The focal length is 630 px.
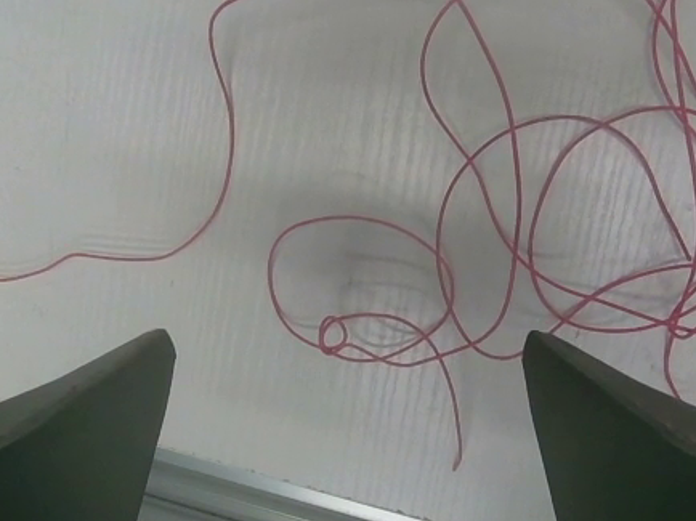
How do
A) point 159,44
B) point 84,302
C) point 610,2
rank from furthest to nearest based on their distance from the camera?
point 84,302
point 159,44
point 610,2

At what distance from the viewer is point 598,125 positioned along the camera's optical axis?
203 mm

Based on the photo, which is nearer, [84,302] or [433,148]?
[433,148]

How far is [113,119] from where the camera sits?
0.791 feet

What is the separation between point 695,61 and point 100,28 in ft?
0.68

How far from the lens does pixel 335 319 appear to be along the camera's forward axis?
0.771 feet

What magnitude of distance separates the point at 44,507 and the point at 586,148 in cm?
18.5

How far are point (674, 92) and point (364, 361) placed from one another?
139 mm

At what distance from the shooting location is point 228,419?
0.25m

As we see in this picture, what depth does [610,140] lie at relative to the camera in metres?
0.20

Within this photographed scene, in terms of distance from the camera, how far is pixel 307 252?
233 mm

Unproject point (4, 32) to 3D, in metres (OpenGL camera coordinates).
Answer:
(-0.135, 0.089, -0.245)

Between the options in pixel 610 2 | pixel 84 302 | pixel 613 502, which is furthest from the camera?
pixel 84 302

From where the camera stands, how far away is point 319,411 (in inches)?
9.56

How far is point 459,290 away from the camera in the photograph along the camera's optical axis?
8.80 inches

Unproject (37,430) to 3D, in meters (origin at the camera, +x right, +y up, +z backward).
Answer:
(-0.043, -0.024, -0.086)

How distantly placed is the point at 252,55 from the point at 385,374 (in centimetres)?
12.6

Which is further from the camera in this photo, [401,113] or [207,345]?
[207,345]

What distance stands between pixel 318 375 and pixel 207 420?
5.2 centimetres

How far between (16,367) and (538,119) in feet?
0.77

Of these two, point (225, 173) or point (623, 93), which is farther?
point (225, 173)

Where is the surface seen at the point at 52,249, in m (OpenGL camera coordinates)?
(-0.122, 0.005, -0.256)

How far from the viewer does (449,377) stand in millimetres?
229
